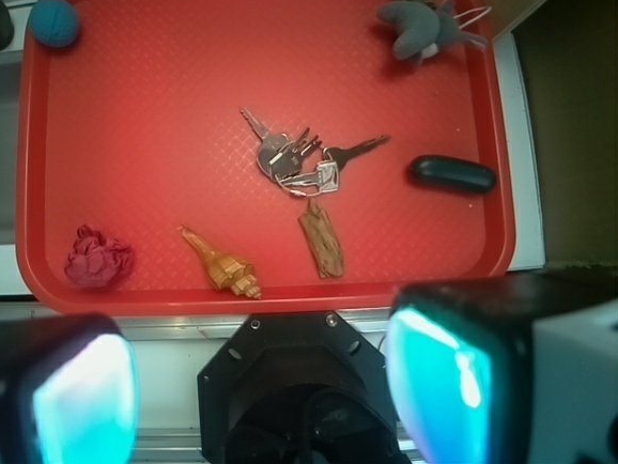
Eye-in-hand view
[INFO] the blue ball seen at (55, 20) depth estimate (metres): 0.284
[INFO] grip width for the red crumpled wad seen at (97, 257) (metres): 0.045
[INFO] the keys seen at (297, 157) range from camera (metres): 0.297
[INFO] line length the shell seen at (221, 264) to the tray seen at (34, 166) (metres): 0.179
